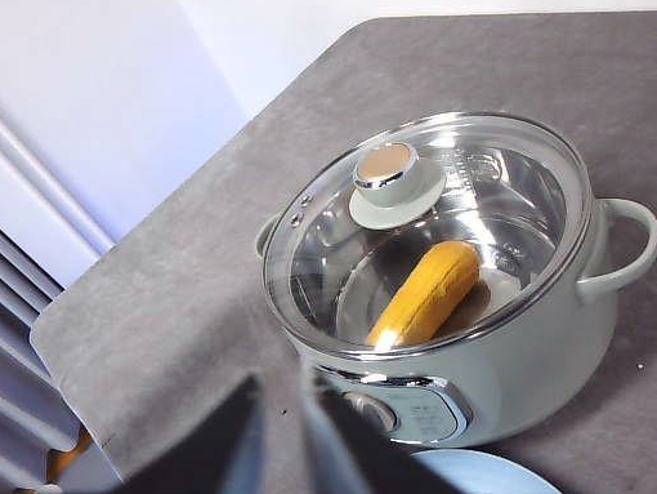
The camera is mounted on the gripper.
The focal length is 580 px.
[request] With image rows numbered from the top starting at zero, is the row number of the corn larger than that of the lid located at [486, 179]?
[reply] yes
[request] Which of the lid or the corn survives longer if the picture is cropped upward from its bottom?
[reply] the lid
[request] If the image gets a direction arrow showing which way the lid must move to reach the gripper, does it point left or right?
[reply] left
